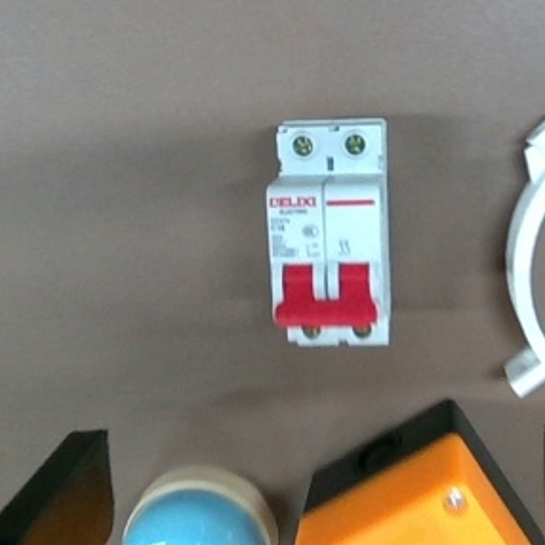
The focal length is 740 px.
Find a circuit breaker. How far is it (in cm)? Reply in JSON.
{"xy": [326, 199], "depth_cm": 23.0}
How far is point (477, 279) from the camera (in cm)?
29.5
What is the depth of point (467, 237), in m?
0.292
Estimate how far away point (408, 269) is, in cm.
29.6
